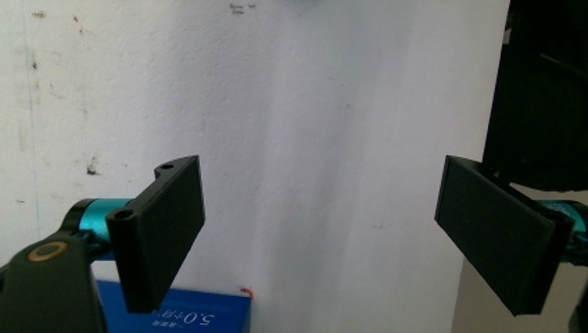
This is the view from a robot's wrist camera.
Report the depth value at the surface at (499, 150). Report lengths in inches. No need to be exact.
It's 12 in away.
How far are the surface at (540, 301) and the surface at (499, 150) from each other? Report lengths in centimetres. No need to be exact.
Around 29 cm, point to point.
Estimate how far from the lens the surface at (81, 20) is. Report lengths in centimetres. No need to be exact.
Roughly 19 cm from the viewpoint.
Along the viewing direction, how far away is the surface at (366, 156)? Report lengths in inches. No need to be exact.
The camera is 8 in from the surface at (366, 156).
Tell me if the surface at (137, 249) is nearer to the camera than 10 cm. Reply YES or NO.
YES.
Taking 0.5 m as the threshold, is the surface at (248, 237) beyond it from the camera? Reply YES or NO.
NO.
